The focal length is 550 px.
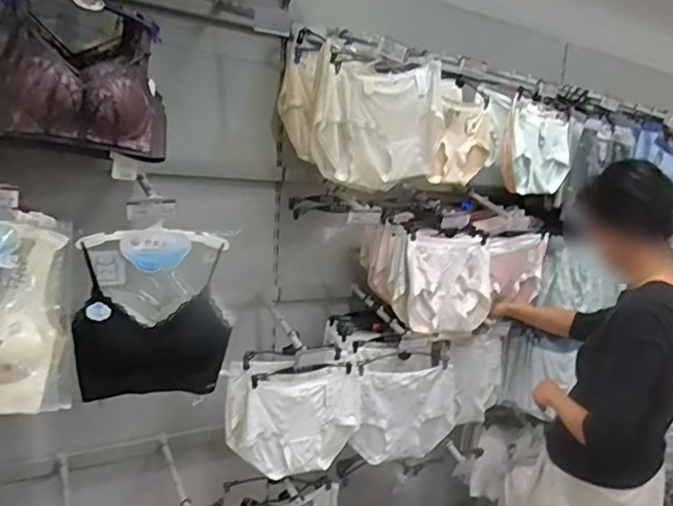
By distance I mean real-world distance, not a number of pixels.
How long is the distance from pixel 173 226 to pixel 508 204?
114.8 centimetres

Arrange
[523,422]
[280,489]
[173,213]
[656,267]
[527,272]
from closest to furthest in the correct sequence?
1. [173,213]
2. [656,267]
3. [280,489]
4. [527,272]
5. [523,422]

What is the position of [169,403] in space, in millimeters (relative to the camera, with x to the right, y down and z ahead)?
(-454, 410, 1516)

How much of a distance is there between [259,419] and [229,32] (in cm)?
102.8

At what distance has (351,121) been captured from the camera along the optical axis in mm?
1379

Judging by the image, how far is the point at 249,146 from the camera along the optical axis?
178.7cm

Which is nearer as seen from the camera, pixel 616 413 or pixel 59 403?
pixel 59 403

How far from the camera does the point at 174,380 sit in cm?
119.5

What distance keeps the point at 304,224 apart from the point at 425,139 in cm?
44.0

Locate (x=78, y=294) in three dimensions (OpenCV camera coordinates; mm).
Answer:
(-501, 82, 1098)

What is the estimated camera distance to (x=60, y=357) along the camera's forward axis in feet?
3.317

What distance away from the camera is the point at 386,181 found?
1461 mm

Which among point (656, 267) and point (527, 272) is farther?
point (527, 272)

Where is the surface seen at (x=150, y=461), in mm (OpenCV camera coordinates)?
(-512, 574, 1529)

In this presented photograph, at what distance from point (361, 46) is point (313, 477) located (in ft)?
3.918

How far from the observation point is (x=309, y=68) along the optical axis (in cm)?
156.5

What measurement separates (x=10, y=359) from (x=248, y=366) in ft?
1.843

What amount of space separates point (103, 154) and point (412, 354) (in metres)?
1.030

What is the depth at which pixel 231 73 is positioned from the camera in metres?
1.606

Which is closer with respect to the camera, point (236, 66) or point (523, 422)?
point (236, 66)

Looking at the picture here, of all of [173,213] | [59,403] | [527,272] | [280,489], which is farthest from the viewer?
[527,272]

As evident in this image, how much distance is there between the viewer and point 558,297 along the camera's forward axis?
1.881 m

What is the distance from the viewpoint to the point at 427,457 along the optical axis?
1804 millimetres
